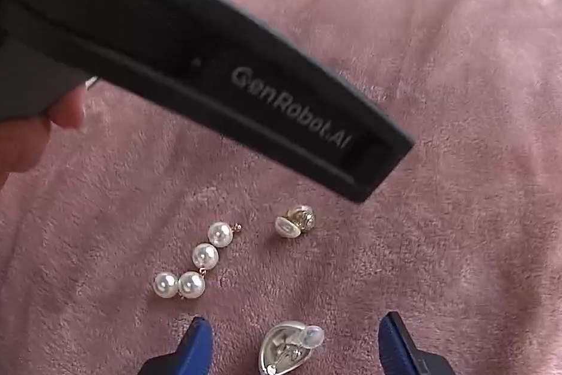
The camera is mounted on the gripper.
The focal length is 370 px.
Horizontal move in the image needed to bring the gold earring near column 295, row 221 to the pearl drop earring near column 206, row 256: left.
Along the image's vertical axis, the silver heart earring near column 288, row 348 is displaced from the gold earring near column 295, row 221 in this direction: down.
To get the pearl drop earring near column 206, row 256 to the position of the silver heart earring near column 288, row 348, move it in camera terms 3.7 centimetres to the right, 3.4 centimetres down and 2.1 centimetres back.
